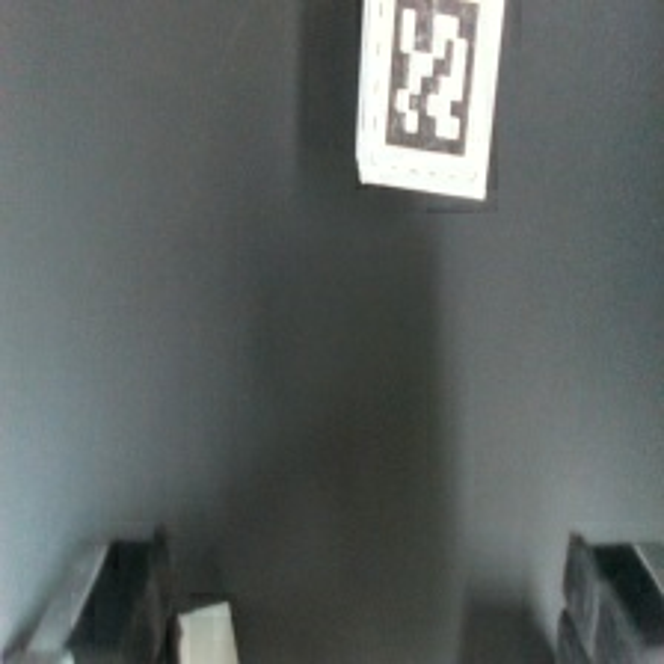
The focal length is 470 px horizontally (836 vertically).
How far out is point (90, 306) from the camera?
0.15 m

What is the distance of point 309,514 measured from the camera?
16.4 cm

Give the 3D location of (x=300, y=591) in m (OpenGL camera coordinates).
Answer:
(-0.013, -0.054, -0.169)

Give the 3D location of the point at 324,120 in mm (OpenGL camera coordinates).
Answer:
(-4, 36, -143)

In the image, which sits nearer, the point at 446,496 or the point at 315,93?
the point at 315,93

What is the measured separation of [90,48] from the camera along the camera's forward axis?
5.52 inches

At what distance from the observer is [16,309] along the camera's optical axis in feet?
0.50

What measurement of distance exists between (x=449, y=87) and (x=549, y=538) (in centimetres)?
10.3

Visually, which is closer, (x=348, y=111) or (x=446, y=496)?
(x=348, y=111)

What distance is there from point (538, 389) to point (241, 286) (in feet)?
0.33

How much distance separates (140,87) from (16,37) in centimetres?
3.8

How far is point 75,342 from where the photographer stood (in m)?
0.15

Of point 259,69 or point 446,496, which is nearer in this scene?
point 259,69

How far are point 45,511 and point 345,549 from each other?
0.346 feet

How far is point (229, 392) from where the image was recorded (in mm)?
157

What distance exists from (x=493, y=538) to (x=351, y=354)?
0.06 meters

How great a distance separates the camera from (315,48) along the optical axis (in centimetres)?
14.0

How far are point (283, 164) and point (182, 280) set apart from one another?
3.9 cm

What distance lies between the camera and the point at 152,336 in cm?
15.4

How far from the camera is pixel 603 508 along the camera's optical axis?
0.537ft

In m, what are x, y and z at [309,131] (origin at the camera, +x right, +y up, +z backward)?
(-0.008, 0.034, -0.144)
